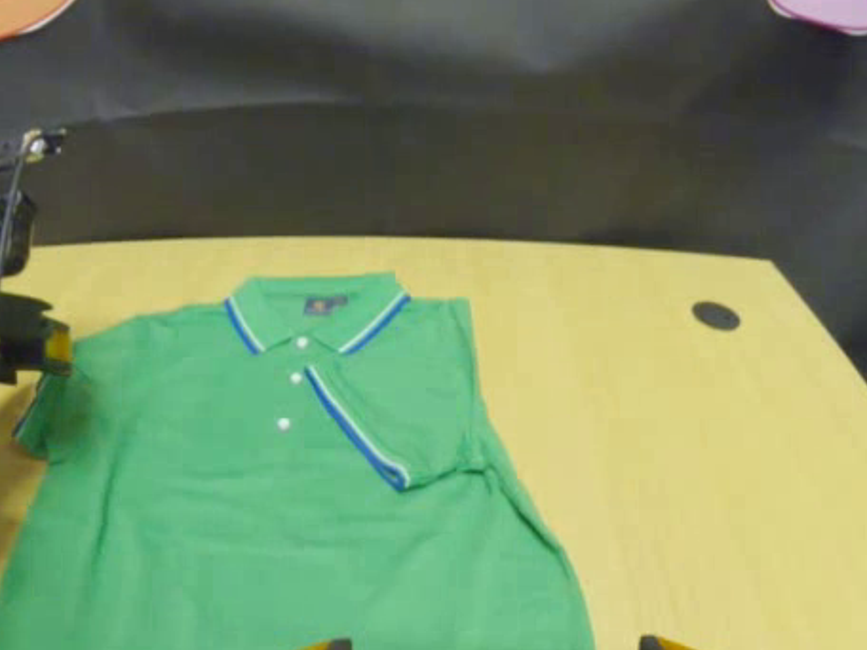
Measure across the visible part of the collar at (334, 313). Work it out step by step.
Actual size ≈ 16.8 cm
Edges: (231, 318), (400, 311)
Apparent size = sqrt((400 - 231)^2 + (318 - 311)^2) = 169 px
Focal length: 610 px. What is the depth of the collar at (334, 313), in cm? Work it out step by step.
Distance from the camera = focal length * actual size / apparent size = 610 * 16.8 / 169 = 60.6 cm
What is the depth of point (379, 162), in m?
0.639
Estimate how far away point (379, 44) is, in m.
0.537
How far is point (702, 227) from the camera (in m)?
0.721
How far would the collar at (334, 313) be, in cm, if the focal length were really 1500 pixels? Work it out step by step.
Distance from the camera = focal length * actual size / apparent size = 1500 * 16.8 / 169 = 149.1 cm
